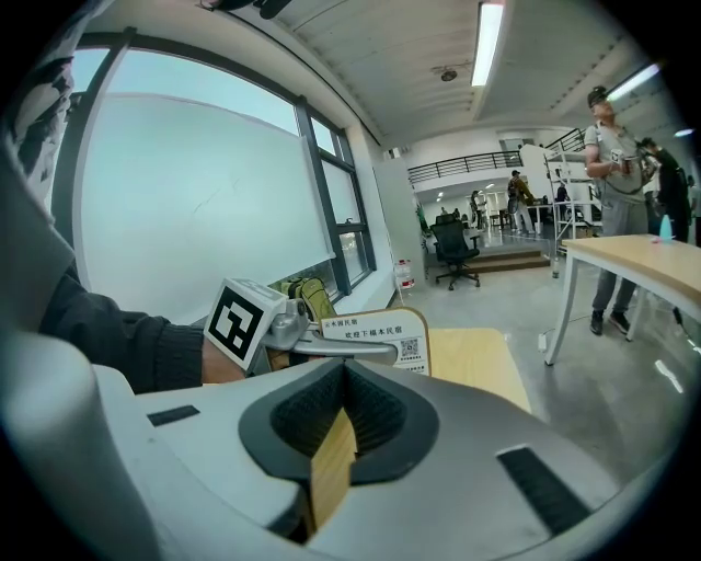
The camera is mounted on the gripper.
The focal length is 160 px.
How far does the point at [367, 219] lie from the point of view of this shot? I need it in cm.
About 220.8 cm from the camera.
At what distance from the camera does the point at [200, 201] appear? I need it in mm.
Around 625 mm.
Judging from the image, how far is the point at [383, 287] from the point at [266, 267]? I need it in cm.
Around 126.4 cm, point to point.
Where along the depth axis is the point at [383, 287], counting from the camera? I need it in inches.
About 72.0 in.
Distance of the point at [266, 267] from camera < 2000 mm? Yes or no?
yes
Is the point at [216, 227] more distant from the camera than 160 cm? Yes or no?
no
